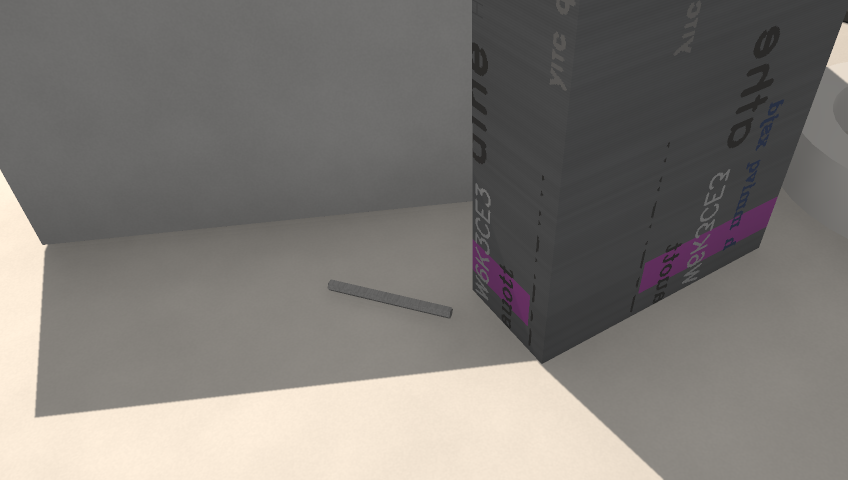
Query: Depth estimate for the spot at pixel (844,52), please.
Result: about 335 mm
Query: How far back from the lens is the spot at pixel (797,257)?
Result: about 227 mm
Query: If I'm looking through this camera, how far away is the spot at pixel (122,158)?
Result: about 228 mm
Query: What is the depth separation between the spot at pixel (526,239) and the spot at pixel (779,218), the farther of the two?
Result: about 65 mm
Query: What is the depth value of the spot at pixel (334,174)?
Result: about 241 mm
